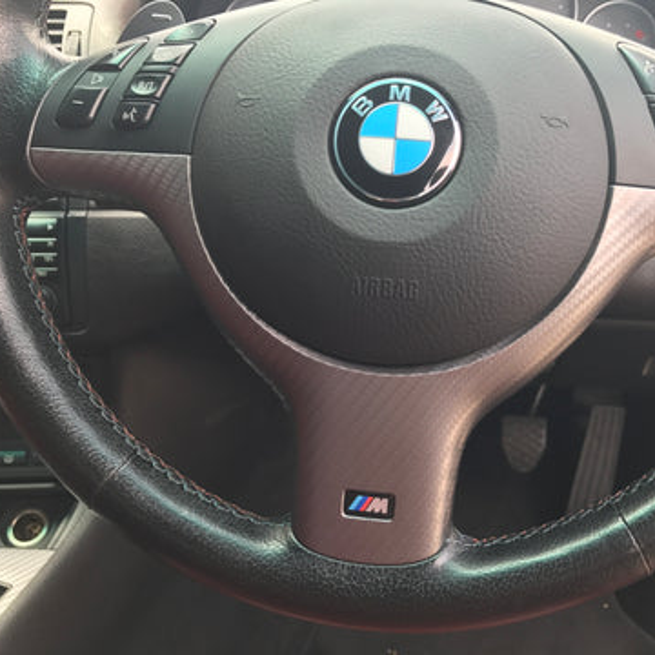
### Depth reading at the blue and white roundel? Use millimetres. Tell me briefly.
Roughly 475 mm from the viewpoint.

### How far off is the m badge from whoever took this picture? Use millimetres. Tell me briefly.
Close to 473 mm.

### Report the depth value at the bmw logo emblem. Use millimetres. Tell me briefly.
475 mm from the camera.

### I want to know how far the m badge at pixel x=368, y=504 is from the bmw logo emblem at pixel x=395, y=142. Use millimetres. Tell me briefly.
Roughly 129 mm.

